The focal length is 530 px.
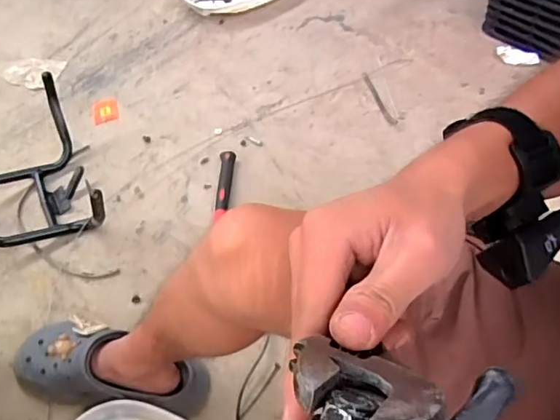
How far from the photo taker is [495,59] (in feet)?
3.683

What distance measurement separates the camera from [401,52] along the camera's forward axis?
1.174m

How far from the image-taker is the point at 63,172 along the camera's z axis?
1.001 meters

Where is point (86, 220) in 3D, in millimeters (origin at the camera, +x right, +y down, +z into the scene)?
(-334, 19, 912)

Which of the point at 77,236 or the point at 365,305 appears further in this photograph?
the point at 77,236

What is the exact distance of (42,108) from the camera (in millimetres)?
1127

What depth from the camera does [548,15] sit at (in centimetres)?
104.7

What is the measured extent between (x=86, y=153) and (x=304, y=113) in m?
0.436

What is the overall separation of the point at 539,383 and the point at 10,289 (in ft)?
2.593

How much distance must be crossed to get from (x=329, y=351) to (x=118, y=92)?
103.6 cm

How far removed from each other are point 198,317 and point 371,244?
0.295 meters

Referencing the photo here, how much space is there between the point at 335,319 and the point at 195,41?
113.7 centimetres

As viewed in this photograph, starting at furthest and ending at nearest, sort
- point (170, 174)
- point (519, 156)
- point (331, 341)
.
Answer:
point (170, 174)
point (519, 156)
point (331, 341)

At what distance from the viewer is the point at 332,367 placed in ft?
0.612

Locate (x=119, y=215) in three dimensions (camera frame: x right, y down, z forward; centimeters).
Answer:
(-28.3, 0.9, 93.4)

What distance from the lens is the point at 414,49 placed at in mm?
1185

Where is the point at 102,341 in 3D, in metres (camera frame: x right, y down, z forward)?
(-0.235, 0.175, 0.703)

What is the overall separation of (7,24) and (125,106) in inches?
20.46

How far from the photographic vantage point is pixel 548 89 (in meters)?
0.336

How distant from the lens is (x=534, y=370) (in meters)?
0.356

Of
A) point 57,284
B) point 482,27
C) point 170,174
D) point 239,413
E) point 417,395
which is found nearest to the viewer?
point 417,395

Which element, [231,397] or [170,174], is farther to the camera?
[170,174]

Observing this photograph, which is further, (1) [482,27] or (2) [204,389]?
(1) [482,27]
